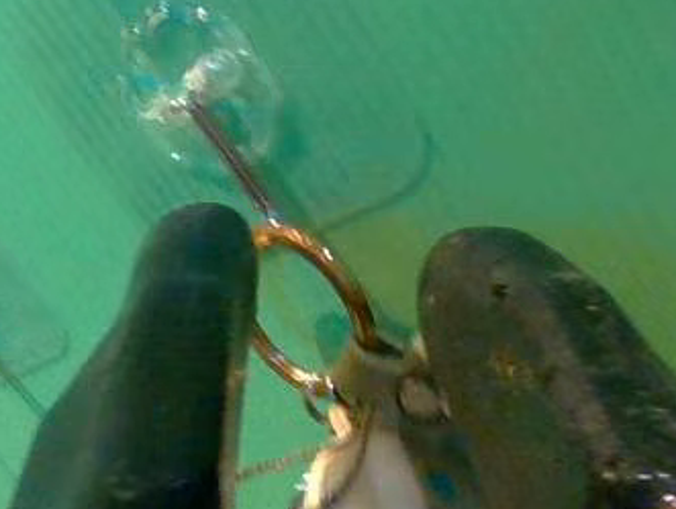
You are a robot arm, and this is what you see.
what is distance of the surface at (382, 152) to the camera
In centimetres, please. Around 11.0 cm.
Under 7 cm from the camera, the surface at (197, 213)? No.
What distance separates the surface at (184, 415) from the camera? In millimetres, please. Around 65 mm.
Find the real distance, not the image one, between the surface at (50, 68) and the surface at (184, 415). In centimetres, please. Around 7.9 cm.
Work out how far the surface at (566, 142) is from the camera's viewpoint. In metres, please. Around 0.100 m.
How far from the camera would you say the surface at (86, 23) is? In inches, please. Around 4.6 in.
